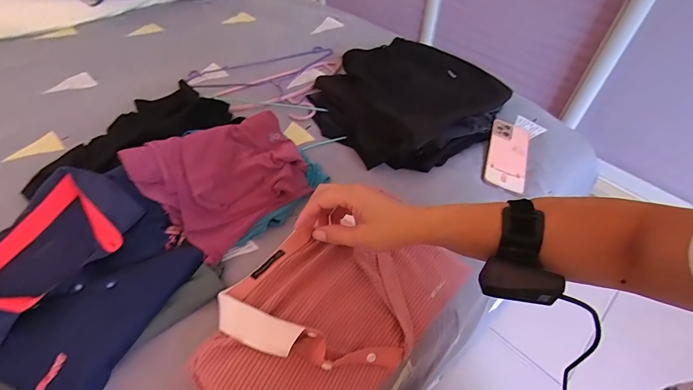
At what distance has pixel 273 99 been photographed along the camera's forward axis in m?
0.754

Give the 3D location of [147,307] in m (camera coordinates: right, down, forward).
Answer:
(-0.243, 0.136, 0.450)

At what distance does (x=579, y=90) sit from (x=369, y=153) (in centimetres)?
82.4

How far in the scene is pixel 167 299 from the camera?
465mm

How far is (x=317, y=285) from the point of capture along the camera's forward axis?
0.486 meters

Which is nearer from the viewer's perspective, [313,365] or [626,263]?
[626,263]

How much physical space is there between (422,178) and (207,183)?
1.169 ft

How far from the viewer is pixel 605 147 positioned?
116.2cm

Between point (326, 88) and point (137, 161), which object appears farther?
point (326, 88)

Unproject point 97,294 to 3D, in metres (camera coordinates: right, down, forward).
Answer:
(-0.295, 0.117, 0.438)

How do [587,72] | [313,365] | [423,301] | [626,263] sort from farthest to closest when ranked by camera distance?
[587,72] > [423,301] > [313,365] > [626,263]

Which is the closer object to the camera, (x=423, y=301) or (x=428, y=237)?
(x=428, y=237)

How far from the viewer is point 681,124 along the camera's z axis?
111.2 centimetres

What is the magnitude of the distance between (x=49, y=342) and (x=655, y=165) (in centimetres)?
154.3

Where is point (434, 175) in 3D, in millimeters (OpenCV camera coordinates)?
(154, -34, 652)

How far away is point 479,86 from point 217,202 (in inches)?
22.38

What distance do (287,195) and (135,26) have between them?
2.461 ft

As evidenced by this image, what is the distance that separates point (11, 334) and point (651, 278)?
663mm

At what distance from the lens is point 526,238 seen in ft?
1.159

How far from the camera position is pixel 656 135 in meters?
1.132

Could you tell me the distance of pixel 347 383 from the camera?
0.432 meters

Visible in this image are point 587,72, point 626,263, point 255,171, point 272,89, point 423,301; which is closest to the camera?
point 626,263

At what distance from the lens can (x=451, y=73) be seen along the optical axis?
0.775 meters
